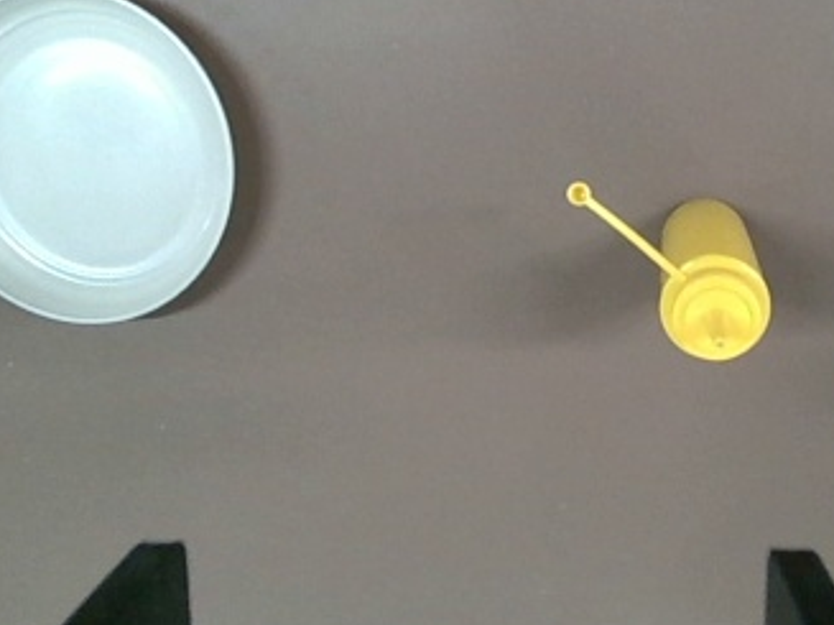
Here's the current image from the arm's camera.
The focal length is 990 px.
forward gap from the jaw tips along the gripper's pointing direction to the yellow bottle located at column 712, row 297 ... 25.2 cm
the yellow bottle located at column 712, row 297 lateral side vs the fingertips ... right
